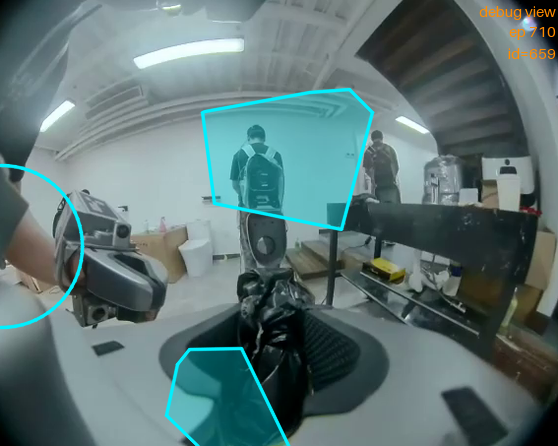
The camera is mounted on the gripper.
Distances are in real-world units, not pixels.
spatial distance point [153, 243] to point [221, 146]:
6 feet
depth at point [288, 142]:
8 feet
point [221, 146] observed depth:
7 feet
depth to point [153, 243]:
5 feet
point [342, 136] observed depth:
8 feet
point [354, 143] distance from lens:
8 feet
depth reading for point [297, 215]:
8 feet
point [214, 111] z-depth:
6 feet
